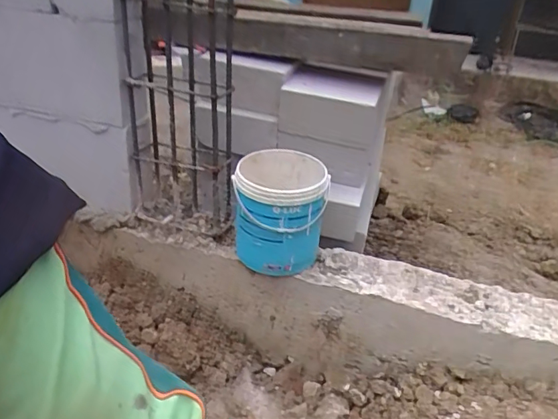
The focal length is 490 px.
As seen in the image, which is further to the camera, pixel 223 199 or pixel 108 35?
pixel 223 199

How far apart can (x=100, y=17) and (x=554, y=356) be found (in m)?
1.015

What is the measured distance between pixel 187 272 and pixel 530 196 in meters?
1.571

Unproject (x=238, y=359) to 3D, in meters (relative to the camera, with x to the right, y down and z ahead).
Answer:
(-0.084, 0.310, 1.010)

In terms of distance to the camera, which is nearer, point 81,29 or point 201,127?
point 81,29

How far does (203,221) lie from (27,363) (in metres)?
0.826

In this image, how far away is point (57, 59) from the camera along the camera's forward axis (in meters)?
0.932

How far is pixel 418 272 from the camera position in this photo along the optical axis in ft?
3.268

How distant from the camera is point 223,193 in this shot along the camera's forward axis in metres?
1.075

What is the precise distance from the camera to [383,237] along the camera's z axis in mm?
1504

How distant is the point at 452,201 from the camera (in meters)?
1.961

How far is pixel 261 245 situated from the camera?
915 millimetres

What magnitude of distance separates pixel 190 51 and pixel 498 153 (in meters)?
2.027

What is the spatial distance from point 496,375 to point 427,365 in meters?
0.122

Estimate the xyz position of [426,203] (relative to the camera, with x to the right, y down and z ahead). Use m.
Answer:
(0.579, -0.025, 1.919)

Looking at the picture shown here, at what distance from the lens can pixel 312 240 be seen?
95.1cm

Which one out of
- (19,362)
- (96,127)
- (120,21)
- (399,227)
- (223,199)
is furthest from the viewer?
(399,227)

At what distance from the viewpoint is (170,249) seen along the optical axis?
1.022m

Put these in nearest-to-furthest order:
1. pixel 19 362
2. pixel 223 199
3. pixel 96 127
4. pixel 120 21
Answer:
pixel 19 362 < pixel 120 21 < pixel 96 127 < pixel 223 199

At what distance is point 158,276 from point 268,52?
0.547 metres

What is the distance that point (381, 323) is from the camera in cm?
94.3

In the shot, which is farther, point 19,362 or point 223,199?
point 223,199

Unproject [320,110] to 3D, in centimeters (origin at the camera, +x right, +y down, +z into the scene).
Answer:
(8.2, -19.9, 97.7)
